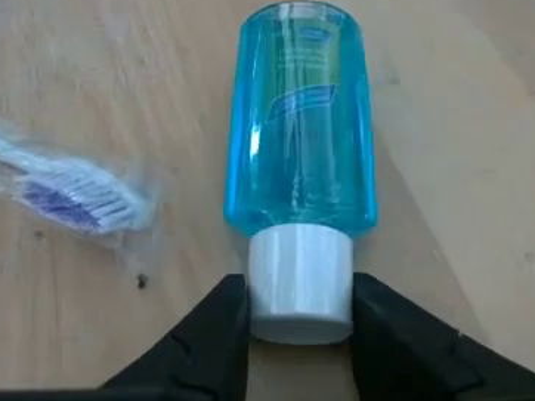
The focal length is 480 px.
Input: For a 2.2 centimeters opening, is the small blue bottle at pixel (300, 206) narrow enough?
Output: No.
